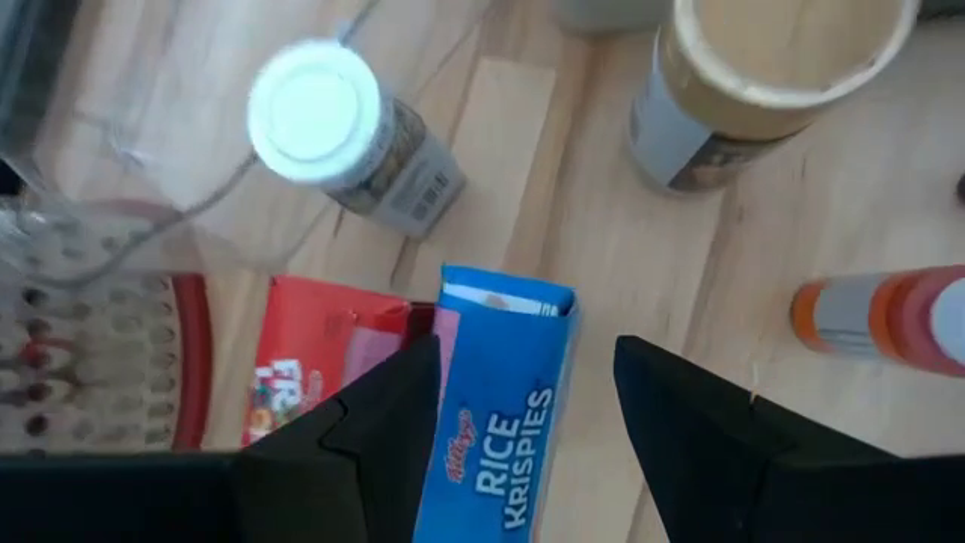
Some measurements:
Prompt: If the orange-red bottle at (890, 317) is struck on the side facing away from the white-capped jar at (326, 112), which way does it get knocked from the camera's view, left or right?
A: left B: right
Response: A

Prompt: Seen from the camera, which direction should I sweep my arm to get from the white-capped jar at (326, 112) over to the tan jar at (769, 74): right or left?
A: right B: left
Response: A

Prompt: Printing this photo line by line beginning at the top, would the orange-red bottle at (890, 317) start printing later than the white-capped jar at (326, 112)?
A: no B: yes
Response: B

